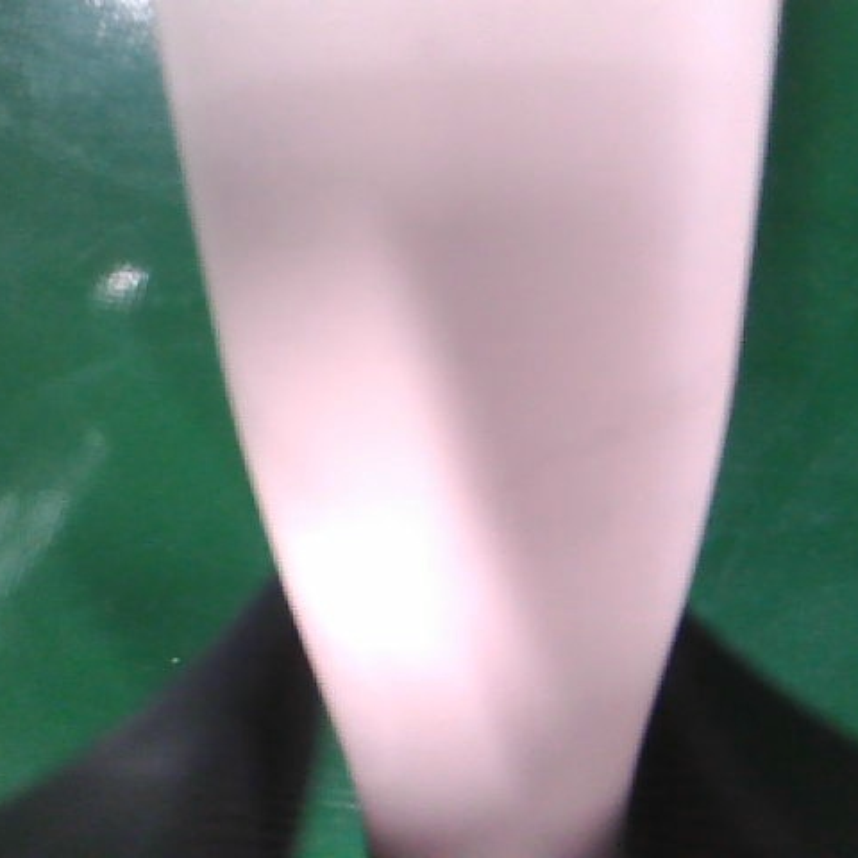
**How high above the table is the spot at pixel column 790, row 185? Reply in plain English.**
It's 0 millimetres up.

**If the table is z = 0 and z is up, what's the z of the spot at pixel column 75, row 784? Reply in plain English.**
Its height is 74 millimetres.

